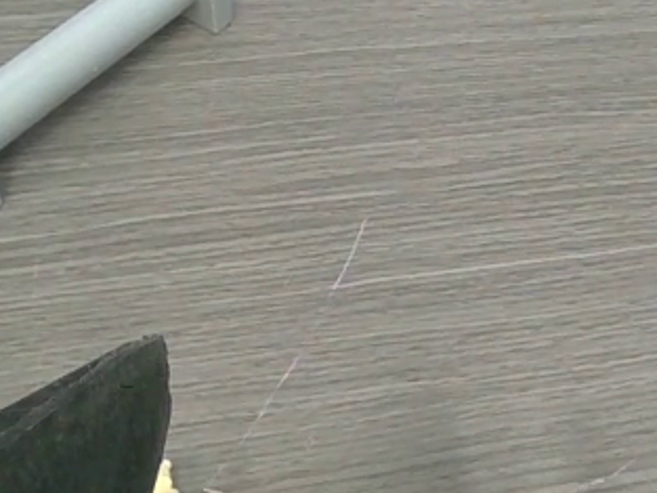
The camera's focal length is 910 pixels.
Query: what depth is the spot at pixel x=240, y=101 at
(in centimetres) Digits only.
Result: 31.0
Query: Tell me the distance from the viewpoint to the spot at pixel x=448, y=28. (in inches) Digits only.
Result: 13.2
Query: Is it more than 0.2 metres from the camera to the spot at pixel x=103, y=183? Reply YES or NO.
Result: YES.
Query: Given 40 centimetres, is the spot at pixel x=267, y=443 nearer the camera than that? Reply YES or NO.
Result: YES.
